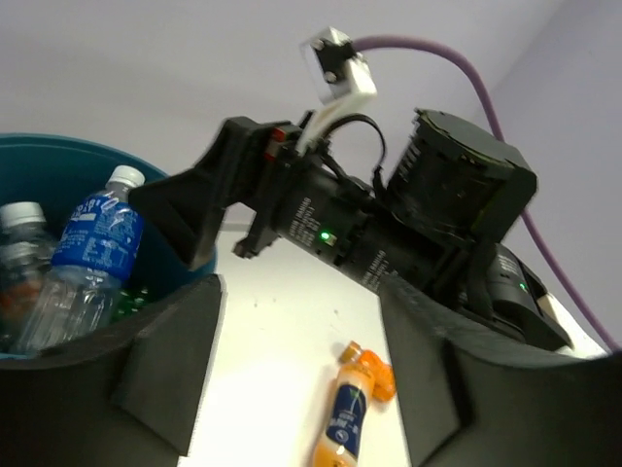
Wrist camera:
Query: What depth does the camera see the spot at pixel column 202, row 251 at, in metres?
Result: The depth is 0.241 m.
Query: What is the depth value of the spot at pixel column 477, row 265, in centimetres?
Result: It's 22.0 cm away.
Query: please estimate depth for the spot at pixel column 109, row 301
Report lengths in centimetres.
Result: Its depth is about 33.2 cm.
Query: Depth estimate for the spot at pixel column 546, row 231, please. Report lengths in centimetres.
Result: 78.0 cm or so.
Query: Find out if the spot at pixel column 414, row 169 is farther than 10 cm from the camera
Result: Yes
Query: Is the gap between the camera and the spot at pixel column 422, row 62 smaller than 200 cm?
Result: Yes
